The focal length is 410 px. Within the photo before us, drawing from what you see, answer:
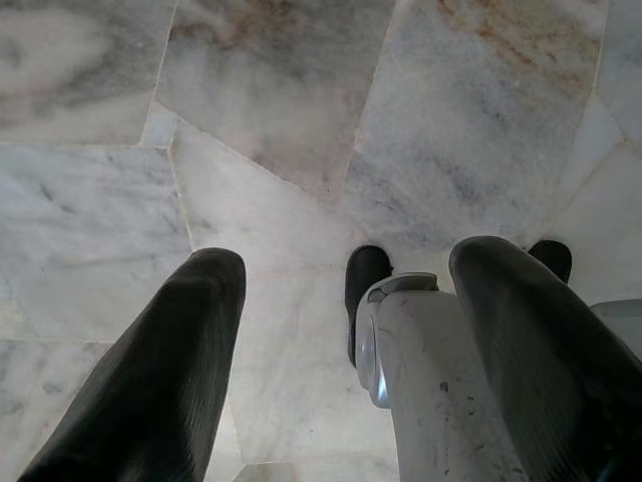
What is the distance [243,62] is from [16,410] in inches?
26.26

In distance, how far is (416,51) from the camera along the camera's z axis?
0.58 m

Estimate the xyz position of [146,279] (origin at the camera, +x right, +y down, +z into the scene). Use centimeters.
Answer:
(-27.8, 5.9, 63.1)

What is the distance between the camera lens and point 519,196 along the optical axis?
602mm

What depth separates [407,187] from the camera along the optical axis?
23.72 inches

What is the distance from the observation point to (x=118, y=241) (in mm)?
624

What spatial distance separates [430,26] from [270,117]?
0.26 meters

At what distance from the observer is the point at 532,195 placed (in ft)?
1.97

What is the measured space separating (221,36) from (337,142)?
0.23m

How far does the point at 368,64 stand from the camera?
0.58m

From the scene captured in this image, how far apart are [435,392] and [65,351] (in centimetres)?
69.7

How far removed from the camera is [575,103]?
585mm

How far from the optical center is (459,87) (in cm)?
58.5

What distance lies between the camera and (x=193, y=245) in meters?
0.62

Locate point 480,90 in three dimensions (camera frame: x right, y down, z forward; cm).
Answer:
(22.6, -21.9, 58.5)

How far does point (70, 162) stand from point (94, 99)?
101 mm

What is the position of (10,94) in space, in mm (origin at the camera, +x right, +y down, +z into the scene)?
(-466, -218, 596)

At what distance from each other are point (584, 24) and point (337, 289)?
0.52 metres
